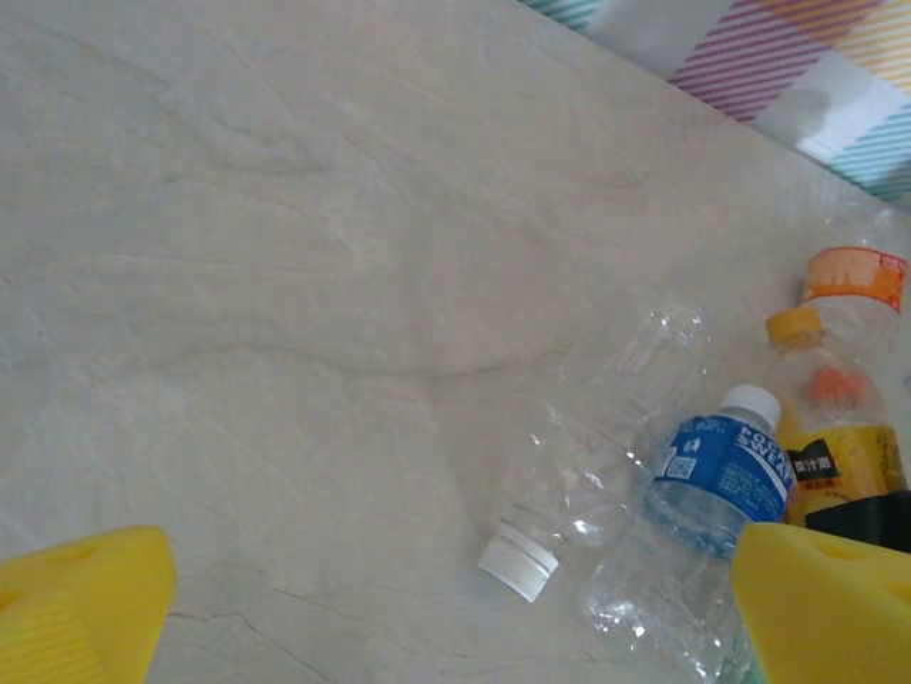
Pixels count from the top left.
<question>Coming at the orange cap at <802, 319> from the side nearest the gripper: is that from the left or right in the image?</question>
<answer>left</answer>
<question>From the camera's perspective, if the gripper moves sideways to knock the orange cap at <802, 319> aside, is the gripper side closest to the orange cap at <802, 319> its left or right?</question>
<answer>right</answer>
